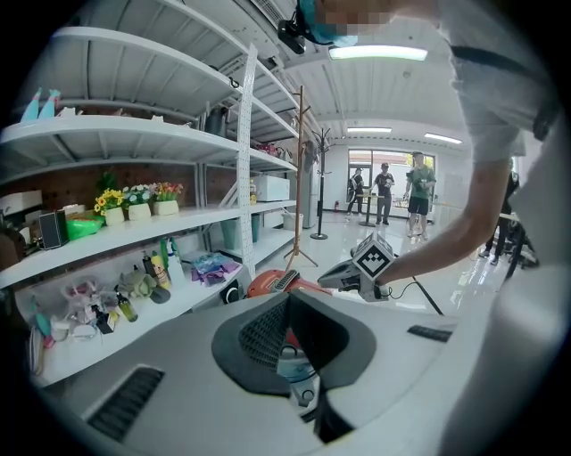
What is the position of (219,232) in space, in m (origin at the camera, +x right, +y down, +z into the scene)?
(-0.756, 0.065, 1.395)

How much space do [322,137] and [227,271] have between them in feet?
7.19

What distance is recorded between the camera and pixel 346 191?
15.337 ft

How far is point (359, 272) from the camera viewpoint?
0.27 meters

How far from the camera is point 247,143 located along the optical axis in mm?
810

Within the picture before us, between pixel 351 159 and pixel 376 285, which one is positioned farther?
pixel 351 159

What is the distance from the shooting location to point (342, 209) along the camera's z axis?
488.3cm

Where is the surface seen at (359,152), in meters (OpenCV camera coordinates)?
(2.686, -2.763, 4.254)

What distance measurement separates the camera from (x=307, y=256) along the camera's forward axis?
1.27m

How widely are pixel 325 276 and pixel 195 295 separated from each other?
2.324 feet

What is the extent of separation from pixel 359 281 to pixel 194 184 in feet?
4.74

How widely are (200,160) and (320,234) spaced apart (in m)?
1.94

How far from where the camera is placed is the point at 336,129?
357.9cm

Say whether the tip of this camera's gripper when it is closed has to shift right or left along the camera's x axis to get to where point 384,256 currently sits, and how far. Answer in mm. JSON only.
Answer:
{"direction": "right", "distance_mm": 185}

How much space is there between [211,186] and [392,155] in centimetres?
571.9

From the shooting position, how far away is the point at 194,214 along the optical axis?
645 mm

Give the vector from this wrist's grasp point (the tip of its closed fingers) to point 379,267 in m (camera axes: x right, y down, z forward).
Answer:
(0.179, 0.029, 0.126)

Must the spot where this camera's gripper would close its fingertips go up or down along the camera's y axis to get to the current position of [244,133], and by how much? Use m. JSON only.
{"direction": "up", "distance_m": 0.680}

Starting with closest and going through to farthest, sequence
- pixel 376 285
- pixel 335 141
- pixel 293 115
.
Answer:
pixel 376 285 → pixel 293 115 → pixel 335 141

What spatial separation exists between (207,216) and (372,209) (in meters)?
5.32

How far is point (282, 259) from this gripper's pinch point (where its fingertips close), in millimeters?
1392

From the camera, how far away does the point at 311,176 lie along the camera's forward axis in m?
2.32

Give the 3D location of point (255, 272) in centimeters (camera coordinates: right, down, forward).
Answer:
(-29.3, 42.6, 118.8)

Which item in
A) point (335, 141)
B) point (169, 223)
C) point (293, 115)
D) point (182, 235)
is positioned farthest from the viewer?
point (335, 141)

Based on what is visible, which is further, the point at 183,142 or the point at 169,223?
the point at 183,142

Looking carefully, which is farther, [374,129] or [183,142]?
[374,129]

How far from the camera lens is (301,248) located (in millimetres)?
1743
